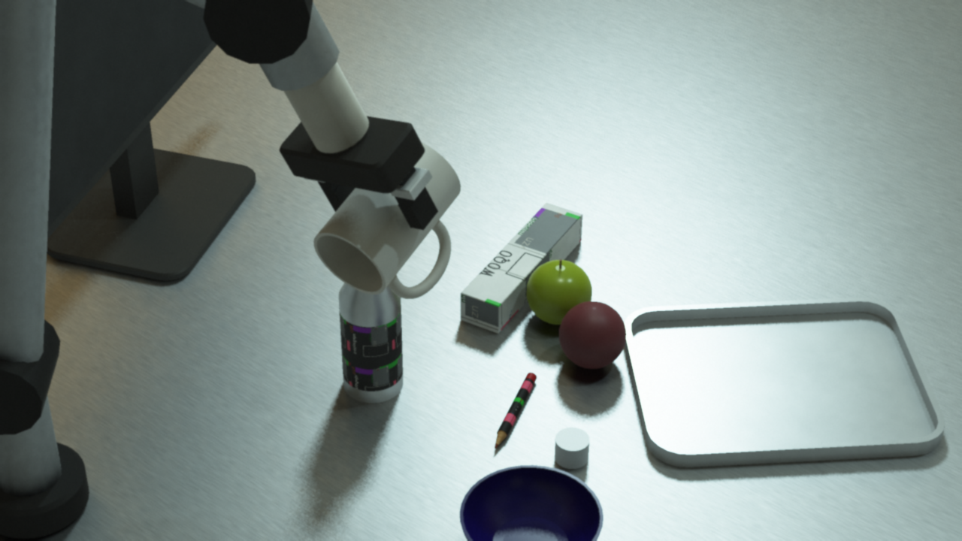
(1) Measure how far the ball near x=592, y=334 and the mug near x=387, y=234 are from each other. Tell me briefly.
Solution: 0.4 m or so.
(2) Determine whether the monitor near x=112, y=130 or the mug near x=387, y=234 is closer to the camera. Tell me briefly.
Solution: Going with the mug.
(3) What's the distance from my viewpoint to the ball near x=592, y=334? Tell me briefly.
Solution: I'd say 1.7 m.
